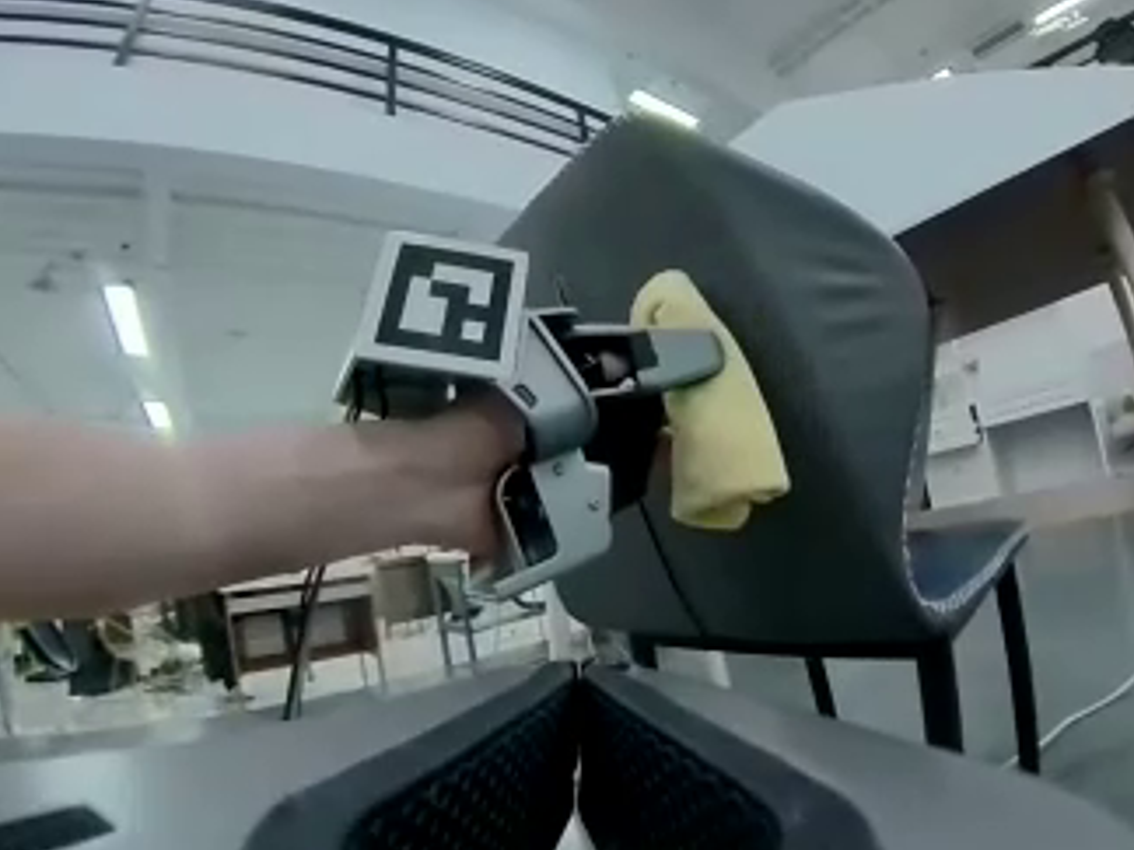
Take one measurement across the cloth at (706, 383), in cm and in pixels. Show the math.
Real size ≈ 16.6 cm
Edges: (685, 273), (736, 530)
Size in the image = √((736 - 685)² + (530 - 273)²) = 262 px
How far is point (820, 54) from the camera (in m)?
6.007
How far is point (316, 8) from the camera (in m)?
2.895
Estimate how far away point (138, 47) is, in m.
1.991
